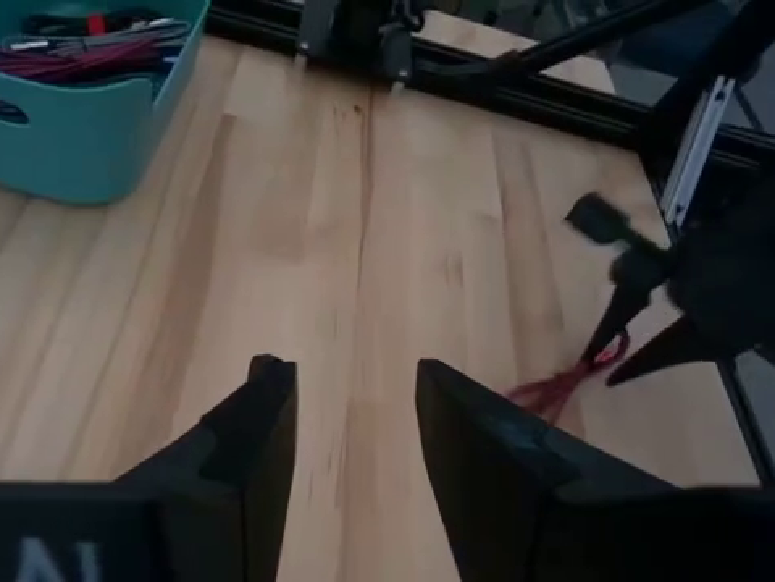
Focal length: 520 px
**Distance from the end of the fingers to the teal bin at (x=42, y=147), please.**
Around 31.5 centimetres

